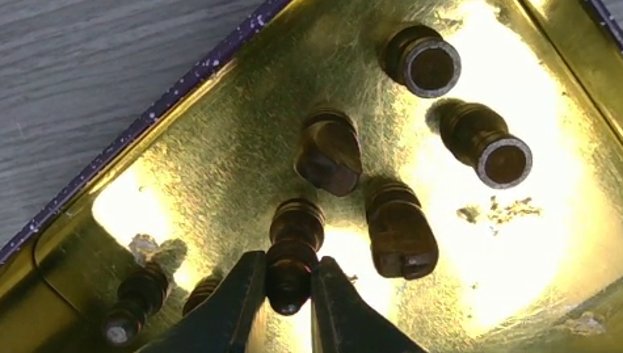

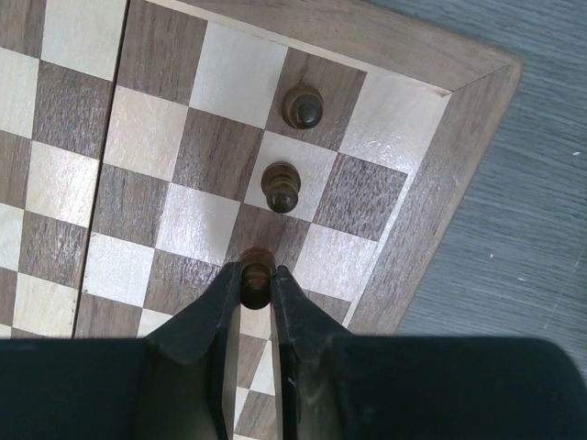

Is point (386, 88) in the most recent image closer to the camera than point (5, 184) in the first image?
Yep
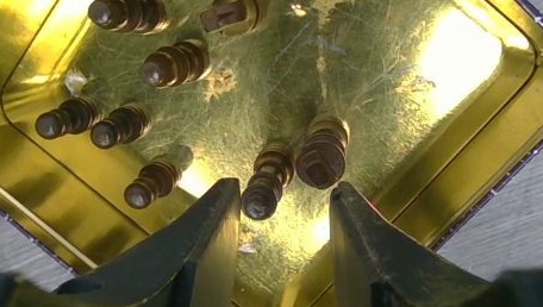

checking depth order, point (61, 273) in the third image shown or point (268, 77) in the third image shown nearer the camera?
point (268, 77) in the third image shown
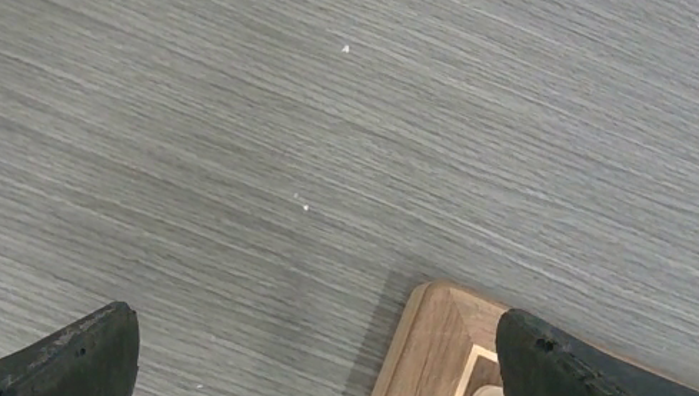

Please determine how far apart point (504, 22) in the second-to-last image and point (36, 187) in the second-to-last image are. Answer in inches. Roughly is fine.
8
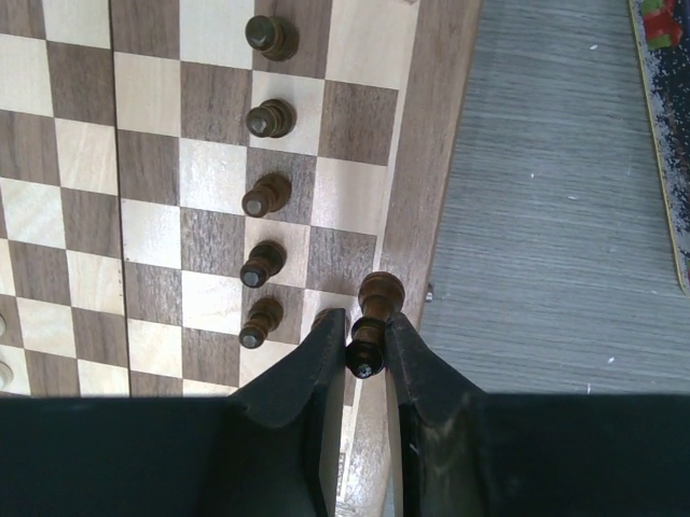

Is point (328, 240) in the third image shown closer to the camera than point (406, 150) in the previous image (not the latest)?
Yep
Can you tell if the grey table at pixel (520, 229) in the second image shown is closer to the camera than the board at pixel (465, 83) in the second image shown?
Nope
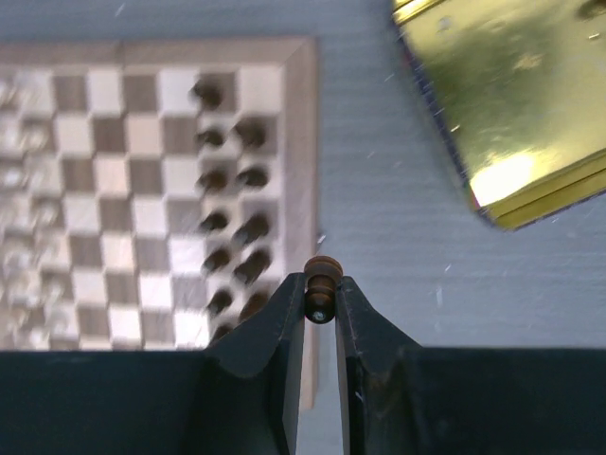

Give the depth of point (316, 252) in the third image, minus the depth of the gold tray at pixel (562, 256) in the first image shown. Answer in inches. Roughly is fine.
2
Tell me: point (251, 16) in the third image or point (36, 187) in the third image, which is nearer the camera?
point (251, 16) in the third image
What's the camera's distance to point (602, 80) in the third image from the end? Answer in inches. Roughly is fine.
11
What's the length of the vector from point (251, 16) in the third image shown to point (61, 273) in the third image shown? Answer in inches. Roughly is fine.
6
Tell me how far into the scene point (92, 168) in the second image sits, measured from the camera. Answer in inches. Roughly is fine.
6
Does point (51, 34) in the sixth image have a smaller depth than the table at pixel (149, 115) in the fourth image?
Nope
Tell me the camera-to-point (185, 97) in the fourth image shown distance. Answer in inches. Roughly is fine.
10
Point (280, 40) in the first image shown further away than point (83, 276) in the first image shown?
Nope
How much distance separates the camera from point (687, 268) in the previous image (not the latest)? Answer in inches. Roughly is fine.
8
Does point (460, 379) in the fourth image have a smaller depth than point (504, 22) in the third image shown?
Nope
